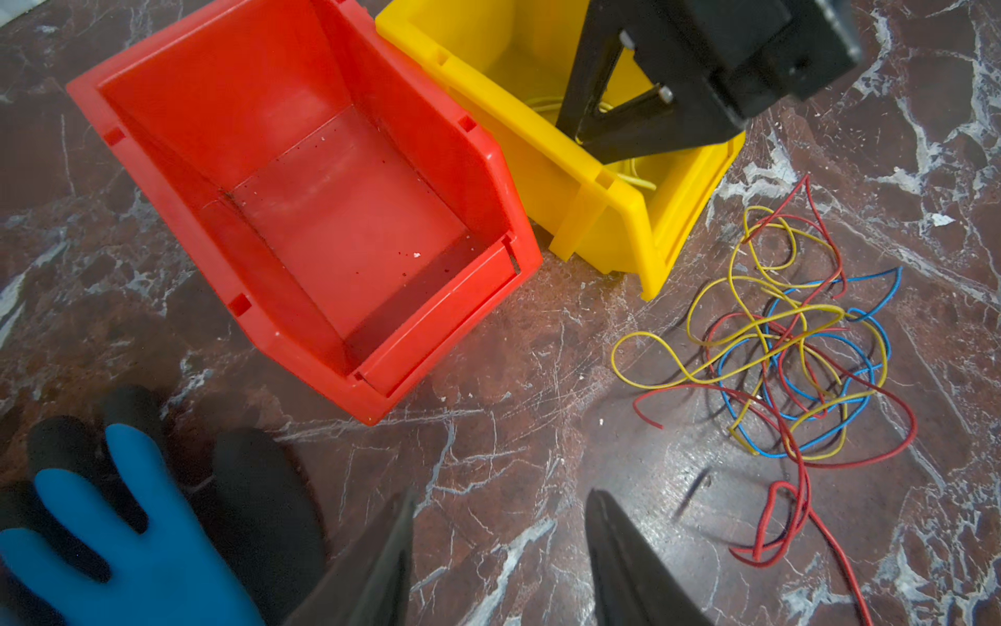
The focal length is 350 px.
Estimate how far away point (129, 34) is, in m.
0.248
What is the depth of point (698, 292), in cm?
22.5
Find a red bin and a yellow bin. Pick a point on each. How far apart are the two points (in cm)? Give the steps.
Red bin: at (328, 185), depth ≈ 22.6 cm
Yellow bin: at (495, 48), depth ≈ 24.7 cm
Offset across the image ≈ 14.5 cm
Depth offset = 24.7 - 22.6 = 2.1 cm
Distance = √(offset across the image² + depth offset²) = √(14.5² + 2.1²) = 14.7 cm
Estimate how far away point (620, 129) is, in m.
0.149
